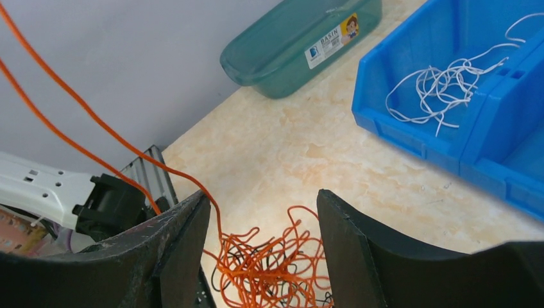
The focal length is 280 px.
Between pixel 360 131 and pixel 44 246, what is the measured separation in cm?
73.2

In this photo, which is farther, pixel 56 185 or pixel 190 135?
pixel 190 135

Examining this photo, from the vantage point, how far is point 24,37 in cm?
50.1

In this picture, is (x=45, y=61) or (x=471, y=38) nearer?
(x=471, y=38)

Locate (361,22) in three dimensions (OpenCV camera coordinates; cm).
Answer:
(17.3, -25.9, 53.4)

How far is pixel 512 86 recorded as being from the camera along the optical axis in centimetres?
23.1

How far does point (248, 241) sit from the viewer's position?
0.40 m

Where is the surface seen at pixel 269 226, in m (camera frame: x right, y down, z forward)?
(-0.004, 0.101, 0.397)

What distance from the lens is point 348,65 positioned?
0.54m

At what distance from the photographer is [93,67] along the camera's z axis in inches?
22.44

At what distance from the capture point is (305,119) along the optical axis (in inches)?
19.81

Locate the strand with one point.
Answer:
[82,106]

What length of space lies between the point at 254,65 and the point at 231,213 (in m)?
0.40

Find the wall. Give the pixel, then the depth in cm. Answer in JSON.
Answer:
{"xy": [256, 20], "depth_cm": 67.9}

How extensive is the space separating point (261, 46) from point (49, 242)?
679 mm

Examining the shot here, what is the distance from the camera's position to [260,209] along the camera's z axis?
423 mm

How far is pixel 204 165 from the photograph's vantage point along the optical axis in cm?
56.0

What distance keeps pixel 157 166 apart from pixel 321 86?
0.41 meters

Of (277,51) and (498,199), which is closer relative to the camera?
(498,199)
